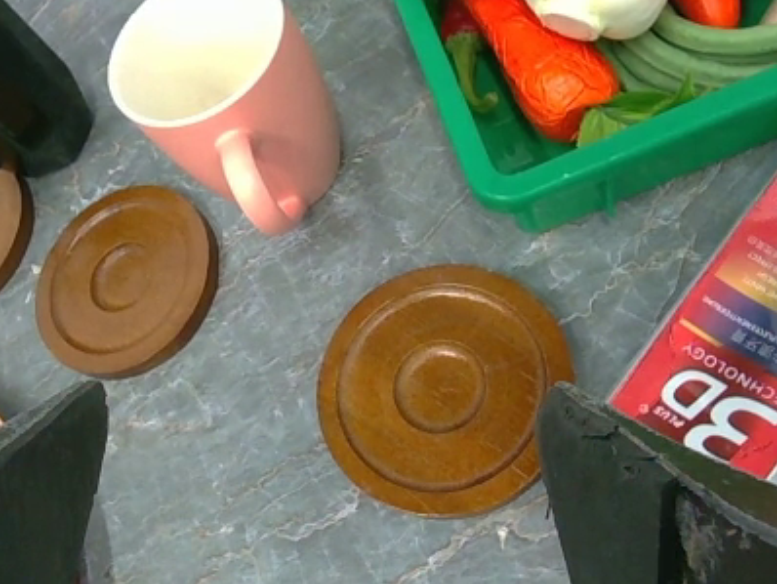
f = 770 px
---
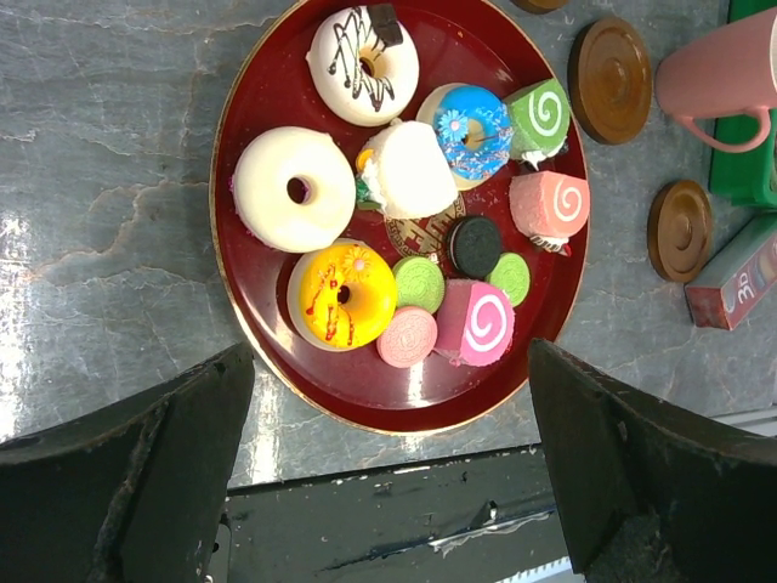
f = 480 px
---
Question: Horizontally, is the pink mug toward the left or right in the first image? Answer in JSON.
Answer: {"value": "left"}

